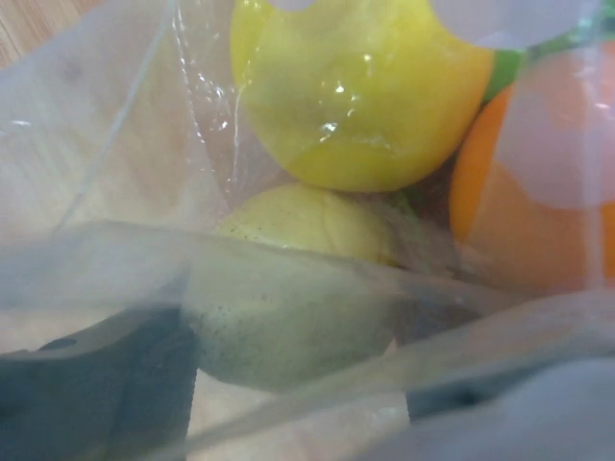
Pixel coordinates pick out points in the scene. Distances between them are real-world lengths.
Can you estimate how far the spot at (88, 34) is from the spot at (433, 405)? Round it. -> 9 inches.
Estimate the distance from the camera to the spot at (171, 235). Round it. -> 8 inches.
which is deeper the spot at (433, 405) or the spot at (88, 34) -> The spot at (88, 34).
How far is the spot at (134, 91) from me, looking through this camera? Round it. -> 8 inches.
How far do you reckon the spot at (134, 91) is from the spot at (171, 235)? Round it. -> 3 inches.
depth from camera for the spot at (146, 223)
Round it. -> 8 inches.
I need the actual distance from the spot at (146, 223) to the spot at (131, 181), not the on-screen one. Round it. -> 1 inch.
